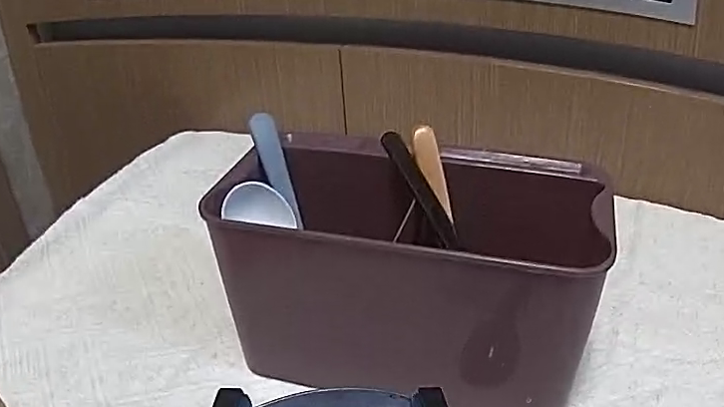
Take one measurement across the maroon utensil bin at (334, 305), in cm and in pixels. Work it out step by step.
Actual size ≈ 17.7 cm
Opposite edges: (215, 256), (599, 301)
Size in pixels = √((599 - 215)² + (301 - 256)²) = 387 px
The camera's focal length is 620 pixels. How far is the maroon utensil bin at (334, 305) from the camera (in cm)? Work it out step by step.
Depth = focal length × actual size / size in pixels = 620 × 17.7 / 387 = 28.4 cm
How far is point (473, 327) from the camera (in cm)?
26.3
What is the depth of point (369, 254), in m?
0.259
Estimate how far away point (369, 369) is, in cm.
30.3
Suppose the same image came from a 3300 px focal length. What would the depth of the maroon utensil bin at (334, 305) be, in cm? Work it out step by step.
Depth = focal length × actual size / size in pixels = 3300 × 17.7 / 387 = 150.9 cm
